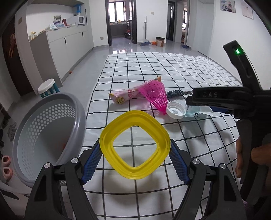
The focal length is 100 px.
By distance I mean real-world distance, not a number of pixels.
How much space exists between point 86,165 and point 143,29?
325.4 cm

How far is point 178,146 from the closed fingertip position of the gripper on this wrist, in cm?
8.4

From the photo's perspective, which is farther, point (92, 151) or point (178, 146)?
point (178, 146)

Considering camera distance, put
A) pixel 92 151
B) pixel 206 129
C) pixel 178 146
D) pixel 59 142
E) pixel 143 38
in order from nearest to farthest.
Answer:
pixel 92 151 < pixel 178 146 < pixel 206 129 < pixel 59 142 < pixel 143 38

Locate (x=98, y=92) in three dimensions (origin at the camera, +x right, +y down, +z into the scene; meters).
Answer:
(-0.096, -0.054, 0.258)

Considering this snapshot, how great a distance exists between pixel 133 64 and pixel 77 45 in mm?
1892

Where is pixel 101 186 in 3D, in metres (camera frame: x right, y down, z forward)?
(-0.050, 0.107, 0.116)

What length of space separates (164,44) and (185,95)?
343.5 cm

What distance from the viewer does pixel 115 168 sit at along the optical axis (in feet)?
0.296

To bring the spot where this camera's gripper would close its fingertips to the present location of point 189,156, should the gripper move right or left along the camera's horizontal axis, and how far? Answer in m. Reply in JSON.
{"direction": "right", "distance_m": 0.048}

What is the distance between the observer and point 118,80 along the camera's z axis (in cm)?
30.0

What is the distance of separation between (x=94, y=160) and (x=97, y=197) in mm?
82

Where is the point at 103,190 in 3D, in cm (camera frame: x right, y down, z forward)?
(-4.7, 11.0, 11.3)

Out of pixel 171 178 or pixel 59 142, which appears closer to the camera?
pixel 171 178

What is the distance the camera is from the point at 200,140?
0.547 feet

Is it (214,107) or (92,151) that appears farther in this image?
(214,107)

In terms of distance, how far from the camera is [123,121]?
123 millimetres

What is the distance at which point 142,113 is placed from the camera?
4.95 inches

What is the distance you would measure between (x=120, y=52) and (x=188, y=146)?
2.366 m

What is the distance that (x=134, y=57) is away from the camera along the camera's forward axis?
451 mm

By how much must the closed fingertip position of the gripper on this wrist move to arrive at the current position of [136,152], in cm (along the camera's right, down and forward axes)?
(0.2, 2.7, 2.7)

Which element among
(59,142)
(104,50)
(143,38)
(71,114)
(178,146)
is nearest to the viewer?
(178,146)

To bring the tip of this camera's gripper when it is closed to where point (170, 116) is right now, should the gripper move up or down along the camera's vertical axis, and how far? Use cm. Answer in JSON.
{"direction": "up", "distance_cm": 2.9}

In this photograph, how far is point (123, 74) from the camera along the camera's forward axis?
0.324 meters

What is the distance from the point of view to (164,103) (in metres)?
0.213

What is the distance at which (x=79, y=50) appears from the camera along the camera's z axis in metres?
1.596

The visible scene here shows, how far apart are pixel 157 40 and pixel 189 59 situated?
2.529 meters
